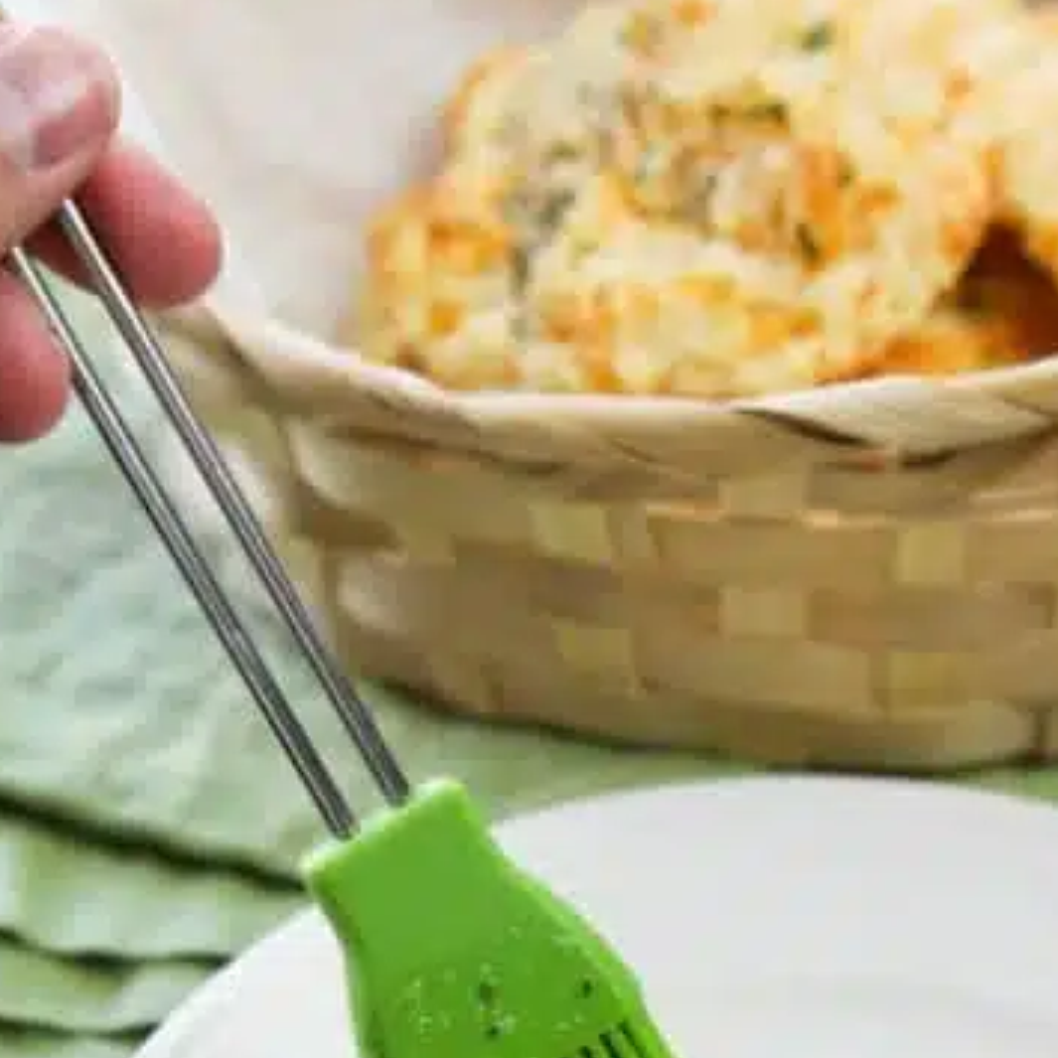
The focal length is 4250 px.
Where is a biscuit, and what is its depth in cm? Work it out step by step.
Position in the image: (755, 186)
Edge pixels: (564, 382), (916, 13)
Size in pixels = sqrt((916 - 564)**2 + (382 - 13)**2) = 510 px
True size ~ 7.0 cm
Distance from the camera = focal length * true size / size in pixels = 4250 * 7.0 / 510 = 58.3 cm
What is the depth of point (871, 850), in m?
0.549
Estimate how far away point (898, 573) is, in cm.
55.0
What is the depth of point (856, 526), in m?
0.545
